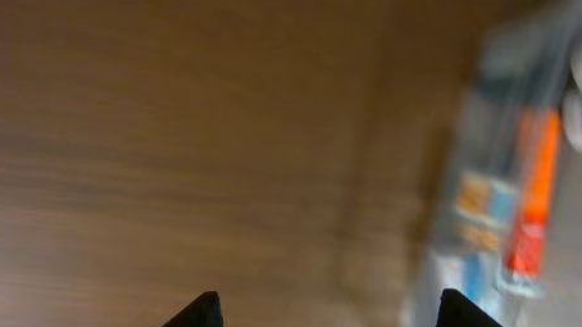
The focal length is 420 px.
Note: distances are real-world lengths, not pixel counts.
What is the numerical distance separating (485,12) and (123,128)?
10.49 inches

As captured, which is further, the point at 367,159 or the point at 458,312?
the point at 367,159

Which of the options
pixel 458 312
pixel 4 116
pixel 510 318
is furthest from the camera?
pixel 510 318

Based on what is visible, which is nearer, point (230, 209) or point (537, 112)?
point (537, 112)

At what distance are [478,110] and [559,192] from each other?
104mm

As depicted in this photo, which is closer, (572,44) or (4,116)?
(572,44)

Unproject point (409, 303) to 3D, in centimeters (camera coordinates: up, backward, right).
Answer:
(-11.3, -32.6, 9.6)

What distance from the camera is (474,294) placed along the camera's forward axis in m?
0.287

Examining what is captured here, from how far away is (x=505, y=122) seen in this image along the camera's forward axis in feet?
0.794

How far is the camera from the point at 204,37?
0.914 feet

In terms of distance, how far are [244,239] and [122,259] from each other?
83 mm

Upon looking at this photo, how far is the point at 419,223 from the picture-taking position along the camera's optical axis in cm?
31.6

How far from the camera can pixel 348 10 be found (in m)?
0.284

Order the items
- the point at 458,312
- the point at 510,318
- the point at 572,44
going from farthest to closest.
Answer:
the point at 510,318
the point at 572,44
the point at 458,312

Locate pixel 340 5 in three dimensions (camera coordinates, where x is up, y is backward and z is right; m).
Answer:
(0.108, -0.283, 0.034)

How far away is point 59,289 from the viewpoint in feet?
0.974

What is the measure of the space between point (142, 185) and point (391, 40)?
0.198 m

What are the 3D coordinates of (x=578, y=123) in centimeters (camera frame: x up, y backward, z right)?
(2.9, -28.5, 21.2)

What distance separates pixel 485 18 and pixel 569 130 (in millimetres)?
108

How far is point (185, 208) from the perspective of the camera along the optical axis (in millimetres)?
296

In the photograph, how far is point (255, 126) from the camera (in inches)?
11.46

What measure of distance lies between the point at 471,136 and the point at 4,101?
12.47 inches

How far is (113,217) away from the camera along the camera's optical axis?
0.292 m
